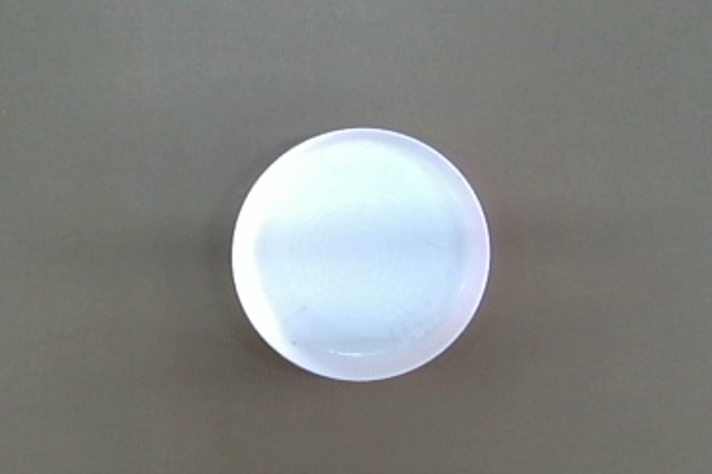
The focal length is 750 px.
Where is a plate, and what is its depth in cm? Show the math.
Pixel: (361, 252)
Opposite edges: (233, 255), (488, 255)
Apparent span = 488 − 233 = 255 px
Real span ≈ 18.4 cm
Depth = focal length × real span ÷ apparent span = 750 × 18.4 ÷ 255 = 54.1 cm
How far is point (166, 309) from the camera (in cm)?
55.8
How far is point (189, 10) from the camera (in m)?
0.519
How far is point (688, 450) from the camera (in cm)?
58.2
